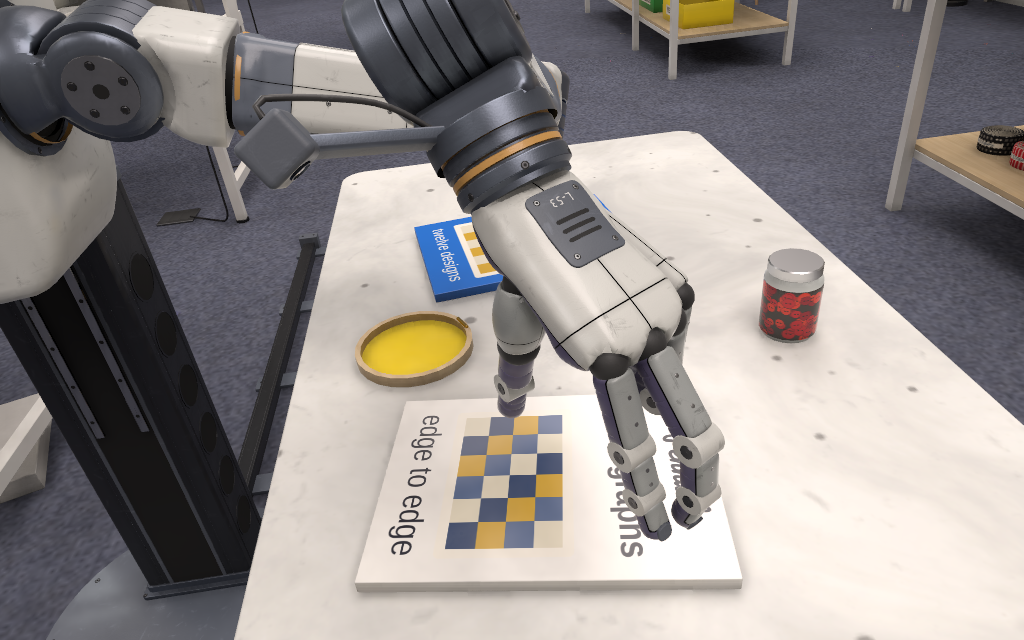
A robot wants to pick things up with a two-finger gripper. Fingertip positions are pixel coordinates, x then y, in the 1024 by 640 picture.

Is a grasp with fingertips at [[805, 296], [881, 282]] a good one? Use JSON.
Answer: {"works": false, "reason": "finger_hits_object"}

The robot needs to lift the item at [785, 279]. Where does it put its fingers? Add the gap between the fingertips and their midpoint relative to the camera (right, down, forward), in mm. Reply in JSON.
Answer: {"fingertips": [[752, 283], [833, 292]], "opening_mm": 78, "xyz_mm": [289, -33, 728]}

